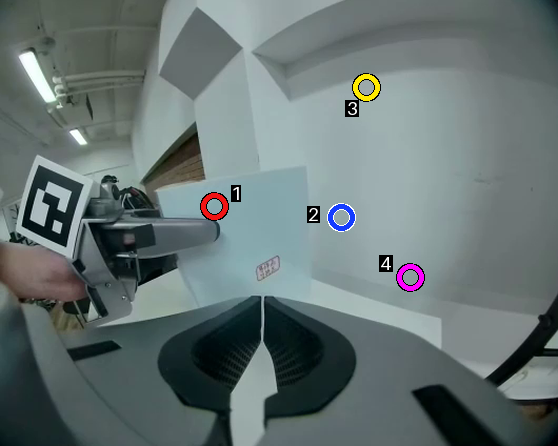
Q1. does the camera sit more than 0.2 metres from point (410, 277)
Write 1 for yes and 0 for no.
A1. 1

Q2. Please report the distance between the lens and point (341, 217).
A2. It's about 0.543 metres away.

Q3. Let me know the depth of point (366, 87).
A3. Looks like 0.343 metres.

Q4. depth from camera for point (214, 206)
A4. Estimated at 0.167 metres.

